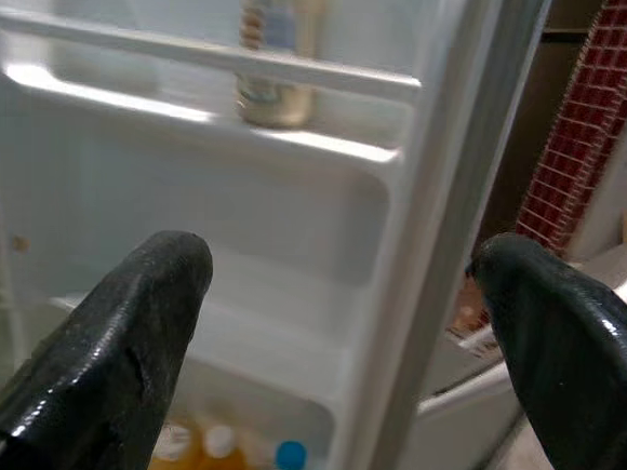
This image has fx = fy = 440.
**Question:** Range to the tall cream bottle at pixel (275,50)? Round it. Tell me briefly.
**Answer:** Its depth is about 27 cm.

**Question:** How far is pixel (399,187) from where the picture was taken? Round it. Tell me briefly.
**Answer:** Approximately 26 cm.

**Question:** Depth reading at pixel (443,239)? Round it. Tell me briefly.
**Answer:** The camera is 26 cm from pixel (443,239).

**Question:** Distance from the tall cream bottle at pixel (275,50) to pixel (320,10)? Round it. Tell me briefly.
**Answer:** Close to 4 cm.

**Question:** Check which of pixel (505,312) and pixel (320,10) is farther from the camera. Tell me briefly.
**Answer:** My answer is pixel (320,10).

**Question:** Can you tell me whether pixel (365,2) or pixel (345,220) is closer to the camera? Tell me briefly.
**Answer:** That would be pixel (365,2).

